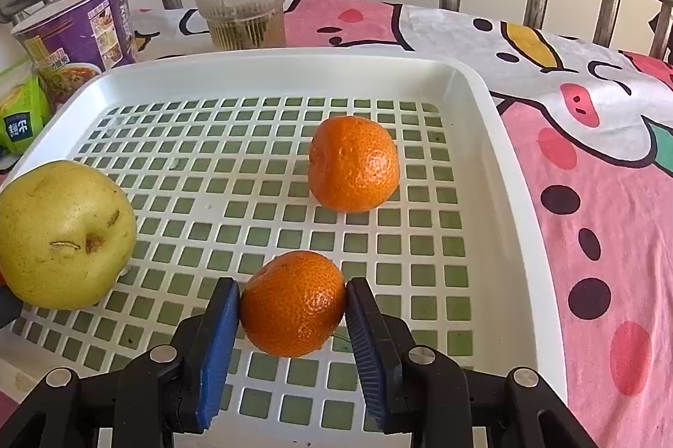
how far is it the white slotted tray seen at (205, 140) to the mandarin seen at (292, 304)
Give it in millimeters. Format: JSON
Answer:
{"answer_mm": 149}
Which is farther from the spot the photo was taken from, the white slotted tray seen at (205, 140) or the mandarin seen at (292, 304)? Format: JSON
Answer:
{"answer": "white slotted tray"}
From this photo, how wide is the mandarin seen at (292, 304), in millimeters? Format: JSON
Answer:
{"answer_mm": 32}
